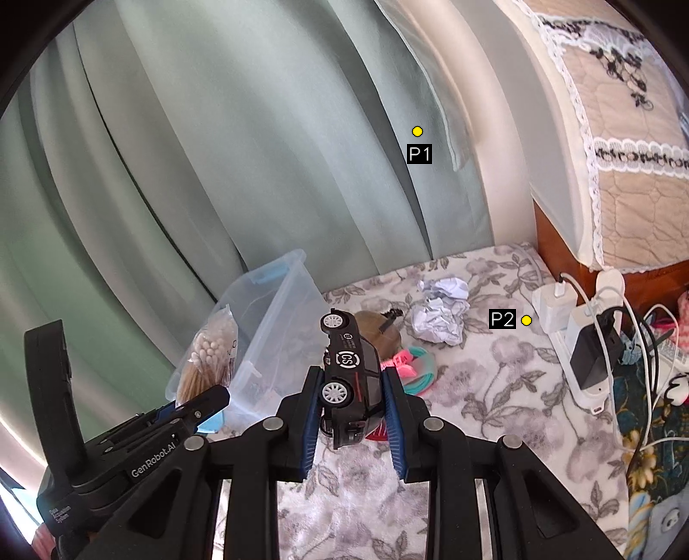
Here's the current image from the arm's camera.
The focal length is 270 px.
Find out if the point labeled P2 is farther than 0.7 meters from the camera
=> nope
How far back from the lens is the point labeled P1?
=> about 0.312 meters
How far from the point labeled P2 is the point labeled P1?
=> about 0.310 meters
